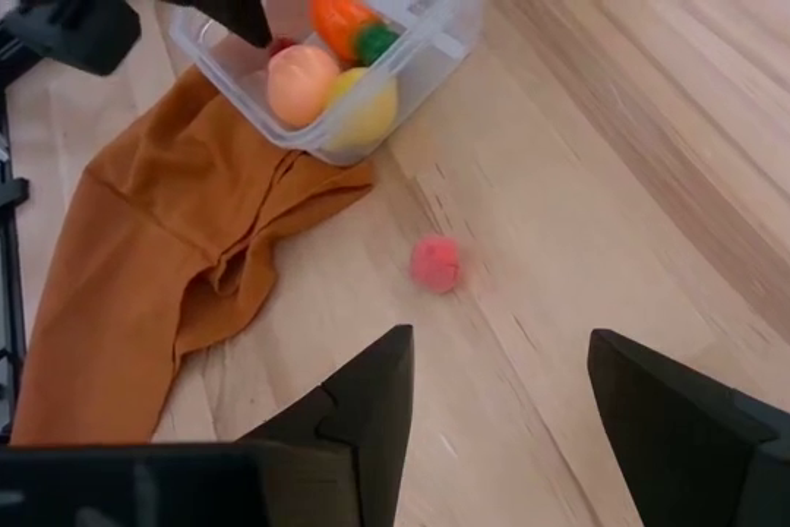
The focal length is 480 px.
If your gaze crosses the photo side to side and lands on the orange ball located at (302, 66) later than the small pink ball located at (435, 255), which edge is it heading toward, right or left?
left
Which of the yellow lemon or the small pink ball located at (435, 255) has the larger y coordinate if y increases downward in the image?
the small pink ball
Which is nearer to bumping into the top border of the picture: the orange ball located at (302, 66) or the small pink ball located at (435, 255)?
the orange ball
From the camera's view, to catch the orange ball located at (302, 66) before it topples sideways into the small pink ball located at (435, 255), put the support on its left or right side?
right
